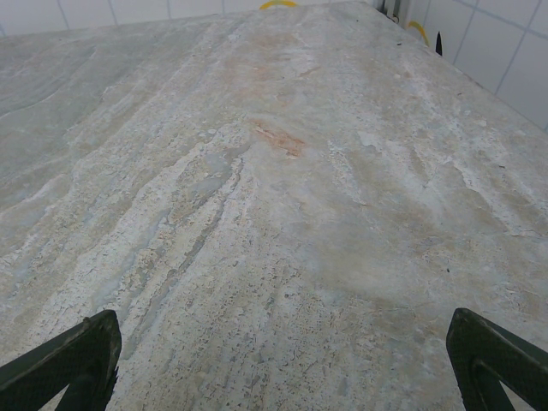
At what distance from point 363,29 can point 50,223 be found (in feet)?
1.19

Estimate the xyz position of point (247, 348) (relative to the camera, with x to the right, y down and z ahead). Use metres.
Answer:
(-0.012, 0.057, 0.134)

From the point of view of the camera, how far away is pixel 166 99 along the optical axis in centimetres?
27.9

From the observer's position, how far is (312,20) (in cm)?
40.8

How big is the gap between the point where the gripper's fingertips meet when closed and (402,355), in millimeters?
63

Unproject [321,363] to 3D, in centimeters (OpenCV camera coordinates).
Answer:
(1.7, 6.1, 12.9)

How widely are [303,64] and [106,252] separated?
244 mm

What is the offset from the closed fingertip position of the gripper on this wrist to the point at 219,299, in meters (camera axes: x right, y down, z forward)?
(-0.028, 0.007, 0.055)

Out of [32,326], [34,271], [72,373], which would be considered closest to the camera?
[72,373]

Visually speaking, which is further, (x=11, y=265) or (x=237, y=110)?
(x=237, y=110)

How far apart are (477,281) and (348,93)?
0.594 feet

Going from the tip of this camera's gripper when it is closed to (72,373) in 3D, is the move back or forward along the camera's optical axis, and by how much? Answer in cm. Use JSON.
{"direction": "back", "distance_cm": 2.1}

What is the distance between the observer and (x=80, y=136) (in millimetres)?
246

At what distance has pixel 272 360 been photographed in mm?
131

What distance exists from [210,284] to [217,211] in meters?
0.05

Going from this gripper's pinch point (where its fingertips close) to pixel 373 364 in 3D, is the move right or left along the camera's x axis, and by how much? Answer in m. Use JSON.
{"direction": "right", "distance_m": 0.035}

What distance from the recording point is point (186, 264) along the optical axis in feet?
0.54

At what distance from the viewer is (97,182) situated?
0.21m

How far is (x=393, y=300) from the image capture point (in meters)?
0.15

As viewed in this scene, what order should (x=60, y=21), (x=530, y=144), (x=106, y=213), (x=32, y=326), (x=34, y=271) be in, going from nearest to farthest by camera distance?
1. (x=32, y=326)
2. (x=34, y=271)
3. (x=106, y=213)
4. (x=530, y=144)
5. (x=60, y=21)

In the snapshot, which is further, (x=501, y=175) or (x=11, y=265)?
(x=501, y=175)

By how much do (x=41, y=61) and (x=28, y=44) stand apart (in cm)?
6.5

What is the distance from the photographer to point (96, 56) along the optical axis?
35.0 cm

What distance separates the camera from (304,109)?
10.27 inches

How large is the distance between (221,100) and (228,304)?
18.3 centimetres

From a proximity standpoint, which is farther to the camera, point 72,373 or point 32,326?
point 32,326

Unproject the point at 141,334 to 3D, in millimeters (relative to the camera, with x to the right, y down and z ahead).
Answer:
(-57, 54, 140)
